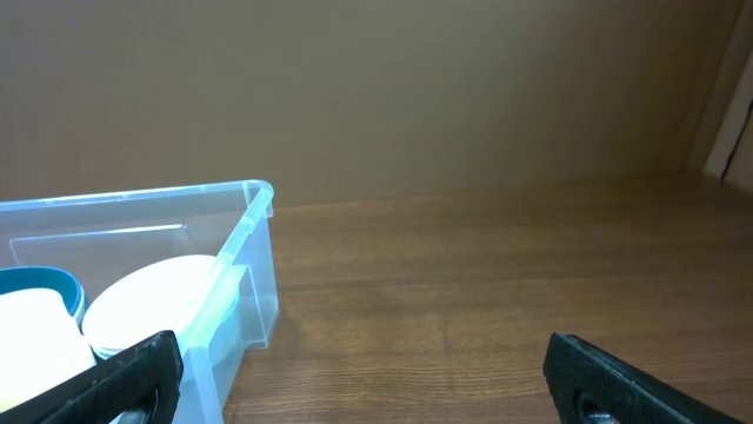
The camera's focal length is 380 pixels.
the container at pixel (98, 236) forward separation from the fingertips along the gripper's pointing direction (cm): 26.9
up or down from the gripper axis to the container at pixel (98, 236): down
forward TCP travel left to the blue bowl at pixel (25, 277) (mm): 235
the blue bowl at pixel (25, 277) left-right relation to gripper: left
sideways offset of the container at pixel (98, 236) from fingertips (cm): 28.5 left
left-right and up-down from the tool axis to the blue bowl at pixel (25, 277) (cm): 34.2 left and 14.1 down
